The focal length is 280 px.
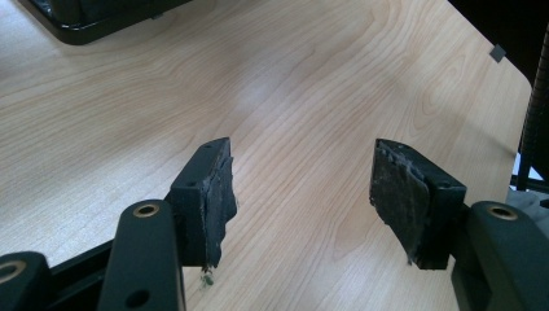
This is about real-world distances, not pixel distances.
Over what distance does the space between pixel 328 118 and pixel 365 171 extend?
56 millimetres

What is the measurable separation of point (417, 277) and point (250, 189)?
149mm

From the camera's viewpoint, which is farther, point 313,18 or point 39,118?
point 313,18

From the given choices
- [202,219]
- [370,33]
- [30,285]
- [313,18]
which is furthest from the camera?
[370,33]

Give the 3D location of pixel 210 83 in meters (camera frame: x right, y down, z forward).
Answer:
(-0.050, -0.056, 0.216)

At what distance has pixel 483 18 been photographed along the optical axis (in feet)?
2.26

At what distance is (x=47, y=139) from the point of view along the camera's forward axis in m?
0.16

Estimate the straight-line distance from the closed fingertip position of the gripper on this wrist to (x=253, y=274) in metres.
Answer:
0.09

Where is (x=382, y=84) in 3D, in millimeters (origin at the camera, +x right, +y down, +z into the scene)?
(115, -76, 299)

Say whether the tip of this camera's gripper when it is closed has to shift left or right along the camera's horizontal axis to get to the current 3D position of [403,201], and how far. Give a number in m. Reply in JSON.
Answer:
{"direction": "right", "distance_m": 0.030}

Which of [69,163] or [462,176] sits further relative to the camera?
[462,176]

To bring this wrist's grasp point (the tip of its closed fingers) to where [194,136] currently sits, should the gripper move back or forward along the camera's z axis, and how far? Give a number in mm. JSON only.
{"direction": "forward", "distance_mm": 80}

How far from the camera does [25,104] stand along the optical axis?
16.2 centimetres

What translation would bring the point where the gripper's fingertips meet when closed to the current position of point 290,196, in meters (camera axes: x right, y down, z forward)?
(0.002, 0.022, 0.090)

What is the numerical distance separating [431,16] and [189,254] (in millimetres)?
482

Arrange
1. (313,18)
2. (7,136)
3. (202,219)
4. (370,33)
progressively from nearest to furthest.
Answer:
(202,219) → (7,136) → (313,18) → (370,33)

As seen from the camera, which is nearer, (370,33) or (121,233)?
(121,233)

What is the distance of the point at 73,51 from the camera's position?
18.5 cm

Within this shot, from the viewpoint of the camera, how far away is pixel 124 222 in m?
0.07

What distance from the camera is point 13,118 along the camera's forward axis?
0.16 metres

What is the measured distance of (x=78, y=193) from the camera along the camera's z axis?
154mm

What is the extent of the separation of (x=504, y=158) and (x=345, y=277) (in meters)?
0.28

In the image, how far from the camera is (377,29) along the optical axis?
1.117 ft

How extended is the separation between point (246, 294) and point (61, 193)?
0.386ft

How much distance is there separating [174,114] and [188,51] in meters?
0.06

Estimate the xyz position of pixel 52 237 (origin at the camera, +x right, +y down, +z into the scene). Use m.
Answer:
(-0.113, 0.042, 0.142)

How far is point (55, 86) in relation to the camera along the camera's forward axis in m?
0.17
